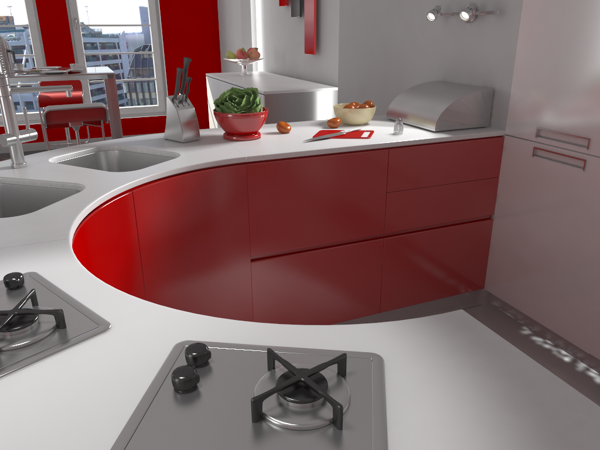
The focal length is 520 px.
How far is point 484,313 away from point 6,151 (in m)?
5.55

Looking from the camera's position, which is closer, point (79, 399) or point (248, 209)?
point (79, 399)

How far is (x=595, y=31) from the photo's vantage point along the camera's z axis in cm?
185

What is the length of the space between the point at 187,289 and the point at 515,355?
136 centimetres

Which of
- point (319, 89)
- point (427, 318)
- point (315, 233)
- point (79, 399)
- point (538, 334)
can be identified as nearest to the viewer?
point (79, 399)

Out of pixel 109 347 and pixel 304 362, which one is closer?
pixel 304 362

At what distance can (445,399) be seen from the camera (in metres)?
0.65

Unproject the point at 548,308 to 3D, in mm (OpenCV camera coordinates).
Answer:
(1064, 358, 2227)

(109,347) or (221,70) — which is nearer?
(109,347)

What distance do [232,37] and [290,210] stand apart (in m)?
4.48

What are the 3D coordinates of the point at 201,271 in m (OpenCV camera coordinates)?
(-0.36, 0.17, 1.91)

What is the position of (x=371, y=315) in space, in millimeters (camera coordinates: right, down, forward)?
(334, 422, 2421)

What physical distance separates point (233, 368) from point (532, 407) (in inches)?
14.9

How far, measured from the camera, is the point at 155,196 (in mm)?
1680

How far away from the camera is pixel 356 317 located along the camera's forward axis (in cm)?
232

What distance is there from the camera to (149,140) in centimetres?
216

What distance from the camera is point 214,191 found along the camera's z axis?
73.0 inches

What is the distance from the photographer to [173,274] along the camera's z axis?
1.82 metres

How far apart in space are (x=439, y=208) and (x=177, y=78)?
1237mm

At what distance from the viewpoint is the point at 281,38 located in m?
5.12

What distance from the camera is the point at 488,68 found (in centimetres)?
235

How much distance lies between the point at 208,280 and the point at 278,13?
3890 millimetres

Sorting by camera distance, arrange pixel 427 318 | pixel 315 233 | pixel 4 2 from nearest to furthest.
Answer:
pixel 427 318 < pixel 315 233 < pixel 4 2
